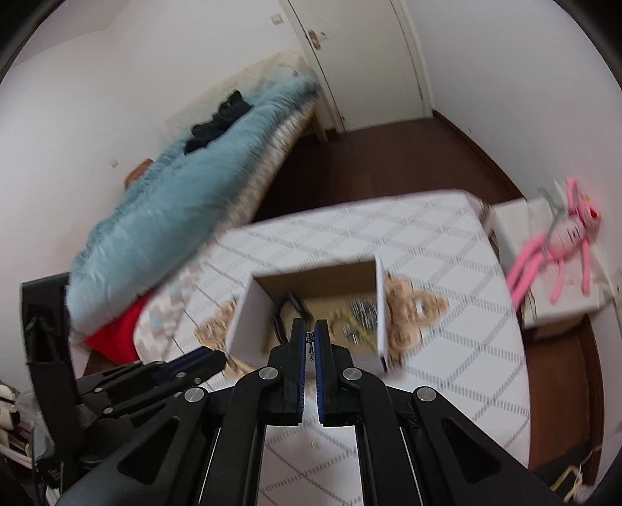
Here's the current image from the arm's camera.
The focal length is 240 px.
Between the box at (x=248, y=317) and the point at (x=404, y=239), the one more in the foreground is the box at (x=248, y=317).
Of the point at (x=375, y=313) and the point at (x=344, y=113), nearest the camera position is the point at (x=375, y=313).
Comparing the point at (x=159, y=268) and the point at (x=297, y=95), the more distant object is the point at (x=297, y=95).
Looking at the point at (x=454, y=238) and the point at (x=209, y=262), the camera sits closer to the point at (x=454, y=238).
